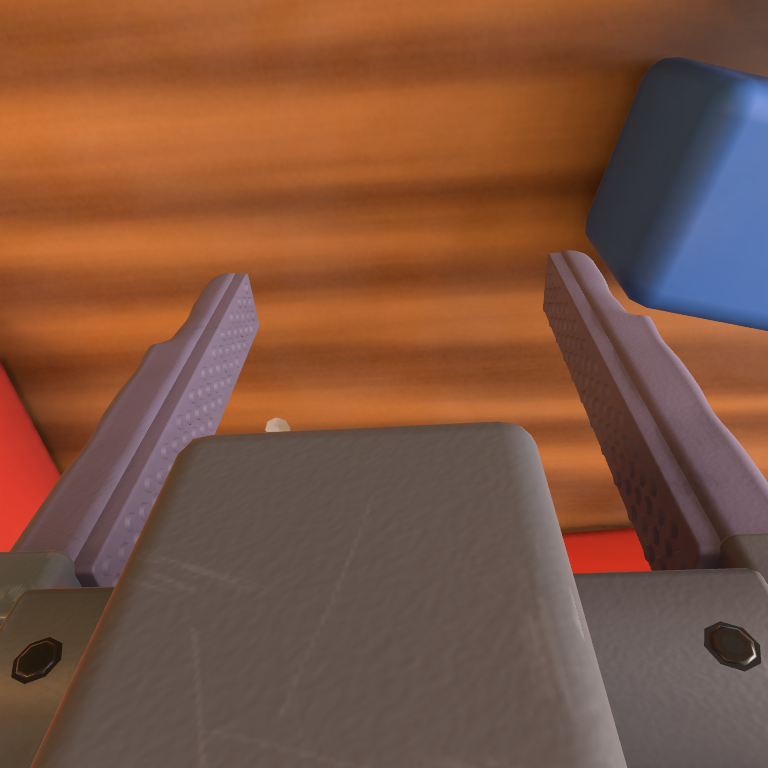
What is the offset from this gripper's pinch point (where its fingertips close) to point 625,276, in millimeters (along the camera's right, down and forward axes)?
(65, -4, 2)

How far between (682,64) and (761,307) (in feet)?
0.231

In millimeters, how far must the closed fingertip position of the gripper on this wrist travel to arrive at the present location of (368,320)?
72

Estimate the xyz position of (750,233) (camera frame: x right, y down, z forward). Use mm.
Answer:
(94, -38, 152)

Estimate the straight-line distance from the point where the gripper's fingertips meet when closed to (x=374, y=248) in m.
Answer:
0.059

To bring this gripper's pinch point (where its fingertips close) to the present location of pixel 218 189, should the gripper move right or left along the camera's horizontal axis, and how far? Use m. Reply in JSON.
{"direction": "left", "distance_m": 0.062}

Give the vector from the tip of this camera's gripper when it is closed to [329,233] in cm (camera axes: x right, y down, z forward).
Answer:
(-2.4, -2.9, 5.1)

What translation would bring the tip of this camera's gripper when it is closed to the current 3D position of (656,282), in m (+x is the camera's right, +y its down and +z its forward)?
(0.070, -0.001, -0.005)

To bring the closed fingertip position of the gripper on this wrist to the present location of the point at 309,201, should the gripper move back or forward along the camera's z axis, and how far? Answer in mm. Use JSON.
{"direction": "forward", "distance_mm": 44}

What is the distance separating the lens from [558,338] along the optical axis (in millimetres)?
148

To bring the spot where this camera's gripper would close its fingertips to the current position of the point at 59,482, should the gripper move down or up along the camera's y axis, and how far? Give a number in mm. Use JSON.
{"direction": "down", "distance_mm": 42}

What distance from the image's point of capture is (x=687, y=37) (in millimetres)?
179

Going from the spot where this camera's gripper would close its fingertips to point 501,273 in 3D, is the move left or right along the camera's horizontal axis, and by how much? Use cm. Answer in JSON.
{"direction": "right", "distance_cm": 4.1}

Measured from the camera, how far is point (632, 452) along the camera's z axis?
0.098m

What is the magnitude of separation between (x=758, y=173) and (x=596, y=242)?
5.5cm

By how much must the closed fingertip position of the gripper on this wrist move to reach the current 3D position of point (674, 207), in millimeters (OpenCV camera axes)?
(70, -19, -15)

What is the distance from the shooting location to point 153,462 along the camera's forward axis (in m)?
0.102

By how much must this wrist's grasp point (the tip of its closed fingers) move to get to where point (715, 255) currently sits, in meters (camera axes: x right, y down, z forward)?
(0.083, -0.007, -0.011)

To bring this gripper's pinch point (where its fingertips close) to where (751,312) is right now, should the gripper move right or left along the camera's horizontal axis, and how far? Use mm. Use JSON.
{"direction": "right", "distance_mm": 98}

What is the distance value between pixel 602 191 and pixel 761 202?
0.181ft
